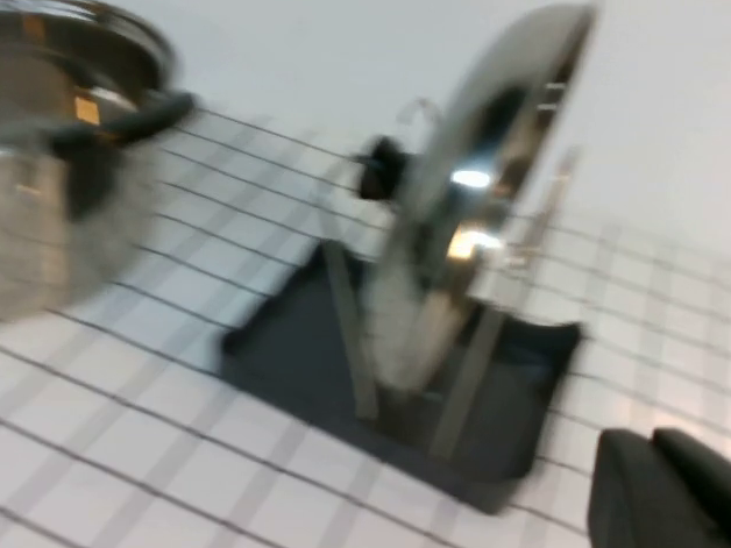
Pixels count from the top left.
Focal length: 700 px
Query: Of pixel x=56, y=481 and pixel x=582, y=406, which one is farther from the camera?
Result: pixel x=582, y=406
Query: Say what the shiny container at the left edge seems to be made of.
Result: Shiny metal, probably stainless steel.
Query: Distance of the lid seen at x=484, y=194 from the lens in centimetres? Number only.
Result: 26.9
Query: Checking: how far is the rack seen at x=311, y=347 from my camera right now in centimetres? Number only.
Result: 45.9
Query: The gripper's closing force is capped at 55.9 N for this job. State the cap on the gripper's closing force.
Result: The closing force is capped at 55.9 N.
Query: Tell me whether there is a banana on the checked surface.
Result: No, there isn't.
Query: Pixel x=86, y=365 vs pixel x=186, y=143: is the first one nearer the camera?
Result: yes
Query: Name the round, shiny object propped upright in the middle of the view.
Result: It is a pot lid.
